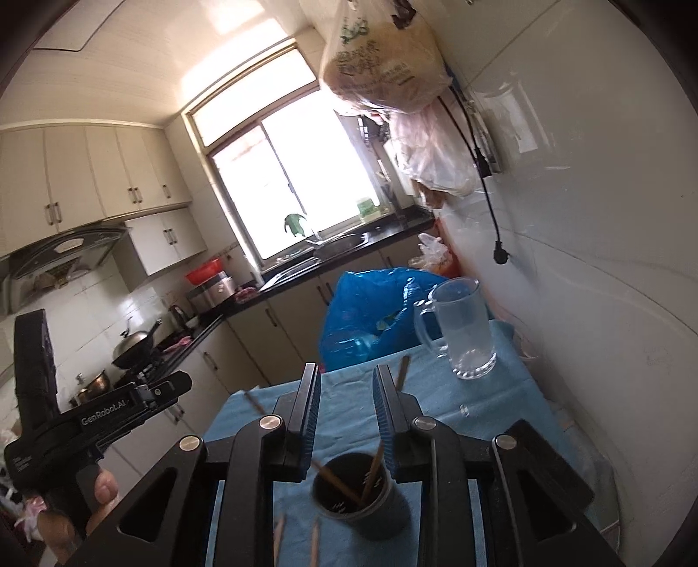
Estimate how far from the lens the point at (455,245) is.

It's roughly 108.6 cm from the lens.

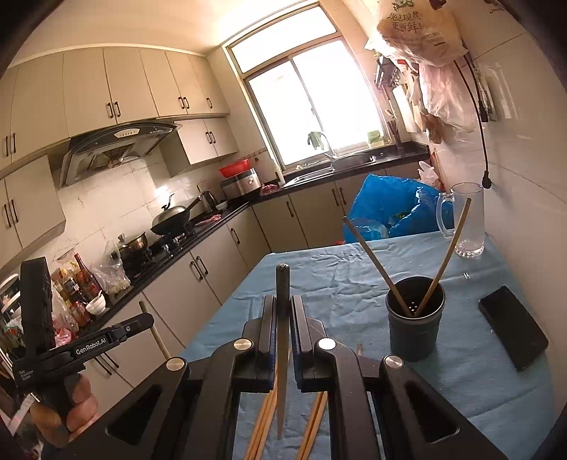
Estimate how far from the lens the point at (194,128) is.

It's roughly 164.5 cm from the lens.

